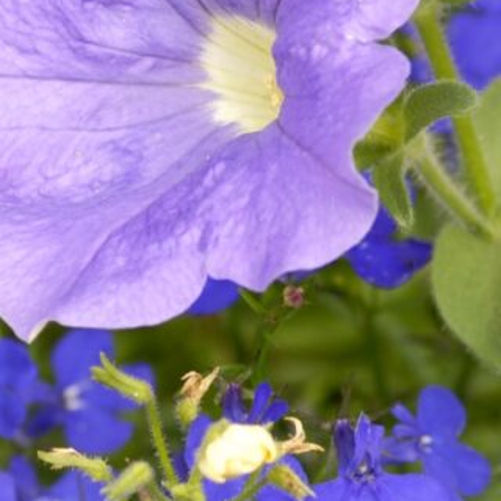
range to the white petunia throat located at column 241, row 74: 33.3 cm
